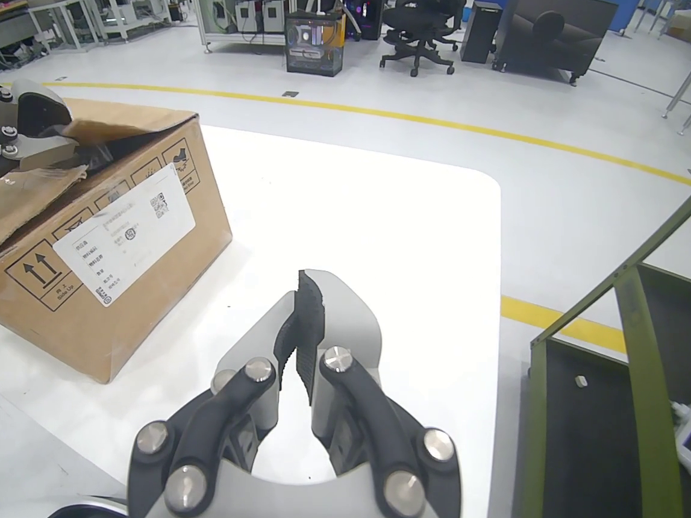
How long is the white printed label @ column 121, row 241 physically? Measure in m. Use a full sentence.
The longest side of the white printed label @ column 121, row 241 is approximately 0.127 metres.
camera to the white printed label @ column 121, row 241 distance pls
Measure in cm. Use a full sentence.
In this image, the depth of the white printed label @ column 121, row 241 is roughly 25.5 centimetres.
